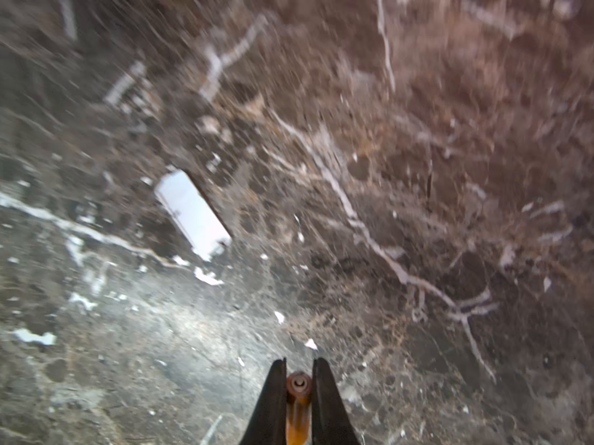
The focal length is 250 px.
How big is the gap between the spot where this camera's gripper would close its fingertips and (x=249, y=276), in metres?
0.091

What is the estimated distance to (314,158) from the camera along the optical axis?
179mm

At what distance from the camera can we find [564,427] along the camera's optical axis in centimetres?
16.2

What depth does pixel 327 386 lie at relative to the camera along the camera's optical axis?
0.075m

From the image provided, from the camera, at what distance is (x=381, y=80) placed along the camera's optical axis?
0.179m

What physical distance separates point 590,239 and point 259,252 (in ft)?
0.735

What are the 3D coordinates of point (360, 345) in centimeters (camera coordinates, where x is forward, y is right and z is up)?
(17.1, 4.4, -8.0)

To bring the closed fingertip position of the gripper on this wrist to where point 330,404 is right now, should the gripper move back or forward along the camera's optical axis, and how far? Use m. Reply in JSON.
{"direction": "back", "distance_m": 0.025}

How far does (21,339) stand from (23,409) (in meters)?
0.047

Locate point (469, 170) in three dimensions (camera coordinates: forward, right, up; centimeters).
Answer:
(17.3, 11.9, 3.3)

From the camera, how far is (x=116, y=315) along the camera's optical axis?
17.9 cm

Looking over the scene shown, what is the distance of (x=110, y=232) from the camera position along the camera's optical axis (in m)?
0.183

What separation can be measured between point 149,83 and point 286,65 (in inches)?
4.00

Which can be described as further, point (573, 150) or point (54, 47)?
point (54, 47)

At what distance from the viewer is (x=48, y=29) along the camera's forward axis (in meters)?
0.193

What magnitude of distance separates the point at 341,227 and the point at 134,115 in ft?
0.557

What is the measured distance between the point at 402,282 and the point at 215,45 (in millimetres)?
208

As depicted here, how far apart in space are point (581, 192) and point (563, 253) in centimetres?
4.1

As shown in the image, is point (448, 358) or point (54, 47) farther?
point (54, 47)

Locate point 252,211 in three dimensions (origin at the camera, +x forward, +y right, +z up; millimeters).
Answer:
(179, -32, 7)

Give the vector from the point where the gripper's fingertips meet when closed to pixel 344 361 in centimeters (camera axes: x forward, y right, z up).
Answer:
(7.8, 3.4, -3.7)

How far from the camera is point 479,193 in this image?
0.566 feet

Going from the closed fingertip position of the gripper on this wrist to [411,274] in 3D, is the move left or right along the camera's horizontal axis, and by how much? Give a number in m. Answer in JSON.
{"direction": "right", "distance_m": 0.080}

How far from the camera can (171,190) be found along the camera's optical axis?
0.179 meters
